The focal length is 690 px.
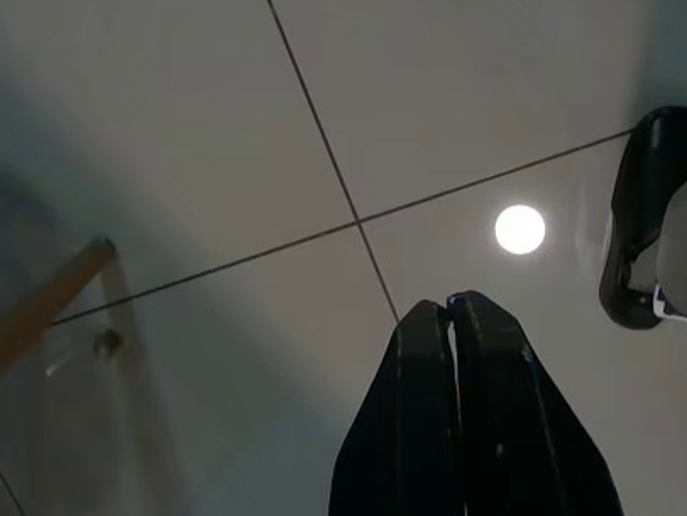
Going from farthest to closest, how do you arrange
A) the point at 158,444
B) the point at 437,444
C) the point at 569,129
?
the point at 158,444 → the point at 569,129 → the point at 437,444

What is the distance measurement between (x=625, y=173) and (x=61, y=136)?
2.018 ft

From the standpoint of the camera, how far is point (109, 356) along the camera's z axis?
872mm

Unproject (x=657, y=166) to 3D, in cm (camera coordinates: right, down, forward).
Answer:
(28.6, -8.3, 60.5)

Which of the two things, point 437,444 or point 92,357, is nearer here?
point 437,444

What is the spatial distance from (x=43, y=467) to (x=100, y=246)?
356mm

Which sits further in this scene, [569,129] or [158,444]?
[158,444]

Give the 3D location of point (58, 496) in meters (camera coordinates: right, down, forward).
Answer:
(-0.385, 0.323, 0.967)

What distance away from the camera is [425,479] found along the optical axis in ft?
0.23

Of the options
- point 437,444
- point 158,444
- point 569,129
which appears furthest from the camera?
point 158,444

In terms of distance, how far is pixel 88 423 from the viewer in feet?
2.99

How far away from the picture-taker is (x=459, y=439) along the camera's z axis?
0.08m

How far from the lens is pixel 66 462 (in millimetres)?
949

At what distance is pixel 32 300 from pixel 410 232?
39.4 centimetres

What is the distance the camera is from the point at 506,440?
7.2cm

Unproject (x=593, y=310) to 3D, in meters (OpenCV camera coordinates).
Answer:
(0.258, 0.054, 0.698)

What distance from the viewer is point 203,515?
3.061 feet

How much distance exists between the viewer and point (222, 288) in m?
0.80

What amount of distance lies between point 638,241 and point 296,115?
1.155 ft

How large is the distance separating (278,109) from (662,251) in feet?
1.34

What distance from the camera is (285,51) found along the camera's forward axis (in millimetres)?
675

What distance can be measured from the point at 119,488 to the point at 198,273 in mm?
349
